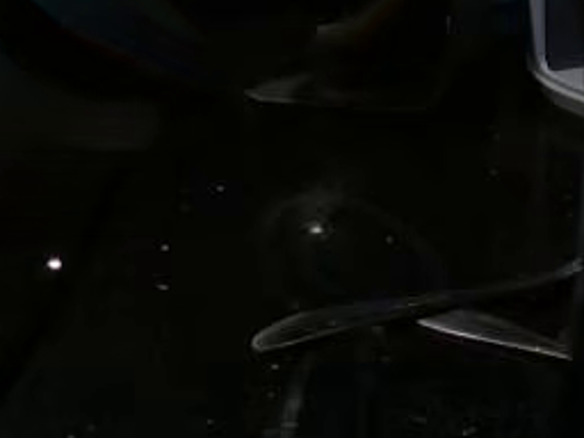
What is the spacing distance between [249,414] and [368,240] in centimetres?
12.0

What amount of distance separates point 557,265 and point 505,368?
0.074 meters

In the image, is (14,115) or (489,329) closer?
(14,115)

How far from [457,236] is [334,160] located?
4.21 inches

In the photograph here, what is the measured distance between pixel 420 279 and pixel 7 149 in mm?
214

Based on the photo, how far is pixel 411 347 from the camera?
0.316 m

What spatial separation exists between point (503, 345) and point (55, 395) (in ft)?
0.489

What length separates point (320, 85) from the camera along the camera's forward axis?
0.557 meters

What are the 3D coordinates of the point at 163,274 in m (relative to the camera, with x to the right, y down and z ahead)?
(-0.051, 0.022, 0.383)

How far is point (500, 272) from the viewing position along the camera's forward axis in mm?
355

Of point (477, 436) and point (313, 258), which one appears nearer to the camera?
point (477, 436)

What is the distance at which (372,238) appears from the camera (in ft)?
1.297

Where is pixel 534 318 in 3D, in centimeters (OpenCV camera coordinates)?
(8.7, 3.5, 32.2)

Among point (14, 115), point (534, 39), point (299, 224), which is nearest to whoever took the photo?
point (14, 115)

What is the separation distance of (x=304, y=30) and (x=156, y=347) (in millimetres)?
188

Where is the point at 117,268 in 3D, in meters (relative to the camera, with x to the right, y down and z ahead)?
(-0.070, 0.020, 0.393)

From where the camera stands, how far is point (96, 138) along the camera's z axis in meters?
0.174

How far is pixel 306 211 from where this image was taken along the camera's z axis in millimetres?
425

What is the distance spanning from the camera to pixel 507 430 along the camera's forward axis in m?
0.270

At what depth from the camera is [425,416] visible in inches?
11.07

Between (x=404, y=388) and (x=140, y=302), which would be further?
(x=140, y=302)

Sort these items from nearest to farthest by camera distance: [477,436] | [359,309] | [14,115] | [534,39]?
[14,115]
[477,436]
[359,309]
[534,39]

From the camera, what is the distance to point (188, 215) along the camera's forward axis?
0.432 meters
